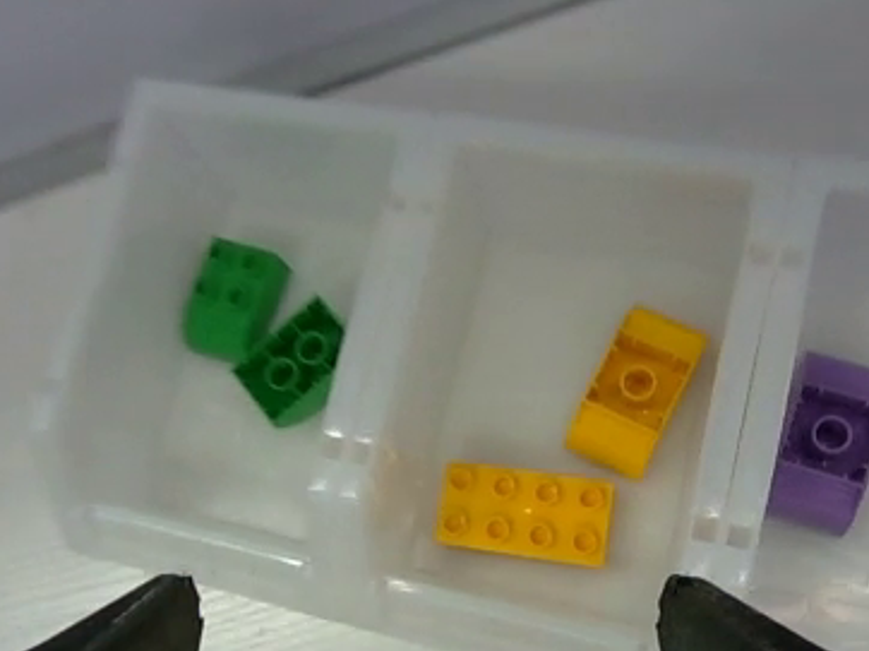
Which of the green brick at x=236, y=294 or the orange-yellow brick at x=498, y=510 does not have the other one to its left, from the camera's view?
A) the green brick
B) the orange-yellow brick
A
Swiping the green brick at x=236, y=294 away from the gripper: left or right, from the camera's view?
A) right
B) left
B
To guard the purple brick at x=841, y=397 against a sideways collision with the orange-yellow brick at x=498, y=510, on which side of the purple brick at x=841, y=397 should a bumper go, left or right?
A) right
B) left
B
